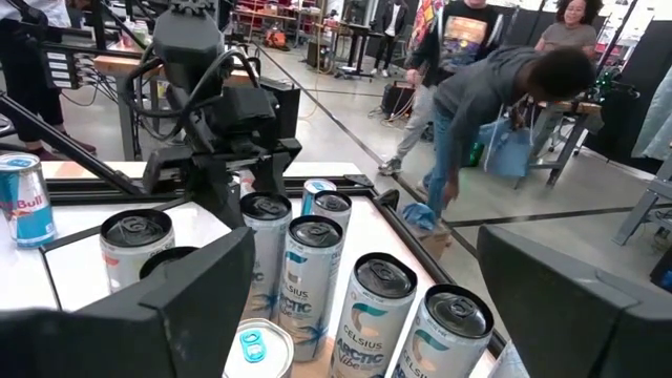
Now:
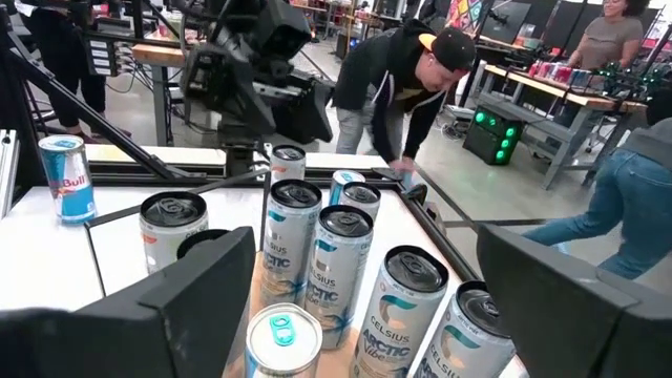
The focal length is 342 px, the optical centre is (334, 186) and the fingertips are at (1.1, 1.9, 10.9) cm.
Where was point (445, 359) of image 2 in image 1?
[417, 363]
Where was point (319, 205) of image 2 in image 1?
[289, 216]
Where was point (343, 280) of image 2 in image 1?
[316, 291]
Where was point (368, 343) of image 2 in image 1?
[342, 353]
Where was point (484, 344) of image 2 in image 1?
[453, 346]
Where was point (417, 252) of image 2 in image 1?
[386, 259]
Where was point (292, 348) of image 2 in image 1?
[263, 364]
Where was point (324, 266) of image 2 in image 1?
[296, 277]
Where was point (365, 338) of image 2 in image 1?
[339, 347]
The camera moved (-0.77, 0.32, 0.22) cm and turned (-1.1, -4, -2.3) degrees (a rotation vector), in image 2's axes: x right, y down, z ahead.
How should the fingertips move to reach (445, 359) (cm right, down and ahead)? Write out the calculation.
In image 1: (417, 363)
Lens distortion: small, but the parallax is too slight for a reliable depth
Depth by eye ≈ 26.3 cm
Right of the camera = (x - centre x) * depth / focal length = (445 - 334) * 26.3 / 342 = 8.5 cm
Down from the camera = (y - centre y) * depth / focal length = (359 - 186) * 26.3 / 342 = 13.3 cm
Offset = (right, down, depth) - fingertips = (8.5, 13.3, 26.3) - (1.1, 1.9, 10.9) = (7.4, 11.4, 15.4) cm
Between the fingers? no
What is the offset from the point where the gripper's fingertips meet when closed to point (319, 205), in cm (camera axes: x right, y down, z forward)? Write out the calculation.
In image 1: (289, 216)
Lens distortion: small
With the camera's turn undone = (289, 216) rotated by (1.1, 4, 2.3) degrees = (312, 208)
Disparity in x = 312 - 319 = -7 px, too small to triangulate
Depth by eye ≈ 34.9 cm
Right of the camera = (x - centre x) * depth / focal length = (319 - 334) * 34.9 / 342 = -1.5 cm
Down from the camera = (y - centre y) * depth / focal length = (205 - 186) * 34.9 / 342 = 1.9 cm
Offset = (right, down, depth) - fingertips = (-1.5, 1.9, 34.9) - (1.1, 1.9, 10.9) = (-2.6, 0.0, 24.0) cm
Between the fingers? no
